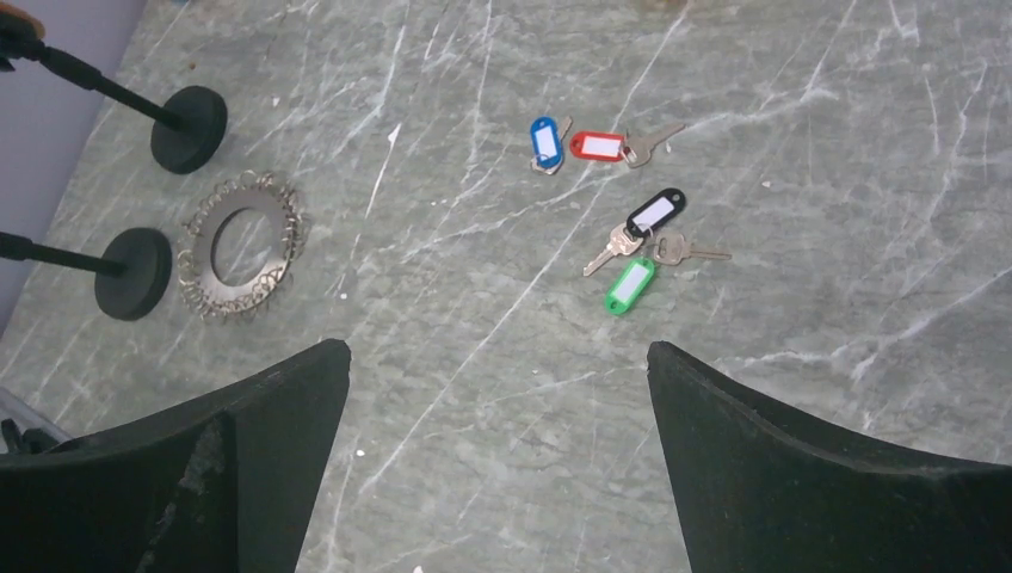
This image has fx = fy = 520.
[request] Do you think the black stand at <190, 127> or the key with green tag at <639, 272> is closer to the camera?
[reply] key with green tag
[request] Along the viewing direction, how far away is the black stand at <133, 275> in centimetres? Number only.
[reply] 57.9
